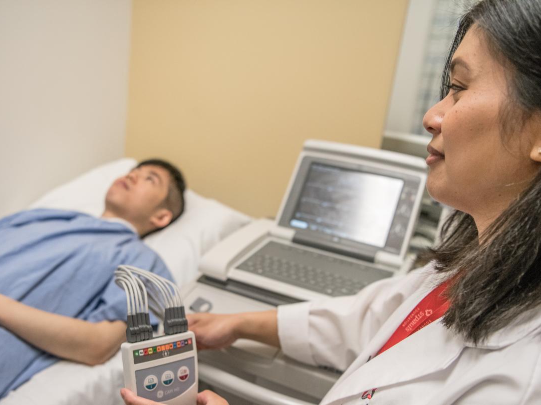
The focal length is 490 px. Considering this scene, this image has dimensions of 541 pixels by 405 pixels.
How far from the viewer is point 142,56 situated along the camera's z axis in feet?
6.57

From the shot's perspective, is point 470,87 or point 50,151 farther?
point 50,151

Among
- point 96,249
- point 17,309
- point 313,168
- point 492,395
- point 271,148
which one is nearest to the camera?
point 492,395

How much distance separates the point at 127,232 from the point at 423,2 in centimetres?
124

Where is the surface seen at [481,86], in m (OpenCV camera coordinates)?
(0.28, -0.15, 0.66)

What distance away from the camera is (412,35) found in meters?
1.74

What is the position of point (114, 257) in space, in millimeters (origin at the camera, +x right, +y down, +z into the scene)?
(-422, 150, 1302)

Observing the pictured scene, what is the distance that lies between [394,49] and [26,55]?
1.22 m

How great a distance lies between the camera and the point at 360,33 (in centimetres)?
167

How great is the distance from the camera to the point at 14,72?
1.54m

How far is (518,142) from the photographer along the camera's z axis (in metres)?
0.63

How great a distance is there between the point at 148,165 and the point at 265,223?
52cm

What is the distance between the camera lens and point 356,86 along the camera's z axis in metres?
1.71

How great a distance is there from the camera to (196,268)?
1614mm

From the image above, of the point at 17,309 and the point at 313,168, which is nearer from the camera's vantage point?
the point at 17,309

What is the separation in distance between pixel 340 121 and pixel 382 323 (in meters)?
0.94

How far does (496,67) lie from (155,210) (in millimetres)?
1270

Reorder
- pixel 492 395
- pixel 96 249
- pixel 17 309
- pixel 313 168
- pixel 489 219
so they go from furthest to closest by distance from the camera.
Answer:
pixel 313 168 → pixel 96 249 → pixel 17 309 → pixel 489 219 → pixel 492 395

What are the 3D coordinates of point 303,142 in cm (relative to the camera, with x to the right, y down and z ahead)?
(12, -22, 182)

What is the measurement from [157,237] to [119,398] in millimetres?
668

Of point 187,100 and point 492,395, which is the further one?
point 187,100

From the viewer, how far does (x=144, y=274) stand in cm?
85

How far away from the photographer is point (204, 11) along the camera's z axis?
1.86 metres
